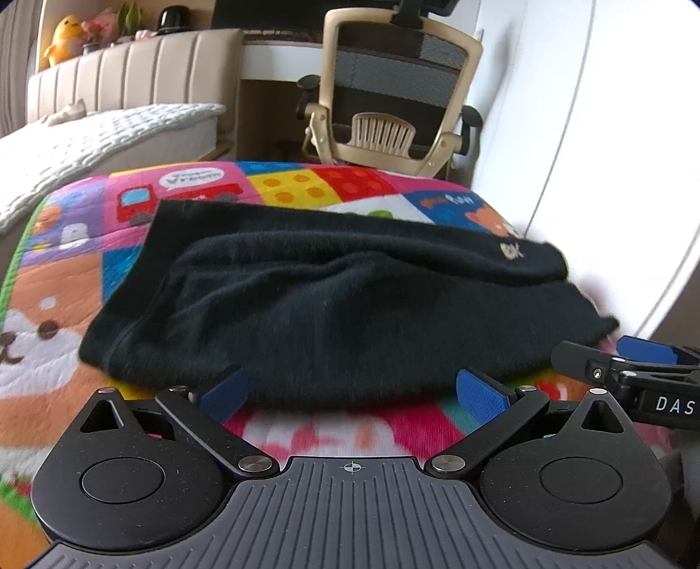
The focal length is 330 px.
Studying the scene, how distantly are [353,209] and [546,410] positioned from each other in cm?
34.2

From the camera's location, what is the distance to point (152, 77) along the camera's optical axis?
0.980m

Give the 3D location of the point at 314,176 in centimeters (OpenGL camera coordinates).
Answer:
(-4.7, 15.3, -43.4)

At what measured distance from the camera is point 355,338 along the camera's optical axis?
0.220 metres

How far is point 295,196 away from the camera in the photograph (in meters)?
0.385

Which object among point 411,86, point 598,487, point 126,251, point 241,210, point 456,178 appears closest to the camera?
point 598,487

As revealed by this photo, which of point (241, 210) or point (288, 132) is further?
point (288, 132)

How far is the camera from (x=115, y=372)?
0.154m

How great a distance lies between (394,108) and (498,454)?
104.0 cm

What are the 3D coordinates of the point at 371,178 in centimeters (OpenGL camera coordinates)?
(3.3, 15.8, -46.1)

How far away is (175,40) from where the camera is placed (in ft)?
2.954

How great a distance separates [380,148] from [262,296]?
843 millimetres

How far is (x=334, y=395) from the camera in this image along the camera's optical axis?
0.183 meters

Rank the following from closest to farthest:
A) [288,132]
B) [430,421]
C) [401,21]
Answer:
1. [430,421]
2. [401,21]
3. [288,132]

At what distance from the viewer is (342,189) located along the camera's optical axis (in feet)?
1.379

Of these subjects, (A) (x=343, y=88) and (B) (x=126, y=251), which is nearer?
(B) (x=126, y=251)

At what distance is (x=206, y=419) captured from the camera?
0.250 ft

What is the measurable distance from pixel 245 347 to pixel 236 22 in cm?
170.5

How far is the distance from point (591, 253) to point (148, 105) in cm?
156.1

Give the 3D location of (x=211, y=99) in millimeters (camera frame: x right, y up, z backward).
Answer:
(-533, 735, -1050)

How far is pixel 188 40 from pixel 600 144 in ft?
4.546

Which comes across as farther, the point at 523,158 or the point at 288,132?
the point at 288,132

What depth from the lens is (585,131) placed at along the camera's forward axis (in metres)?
0.418
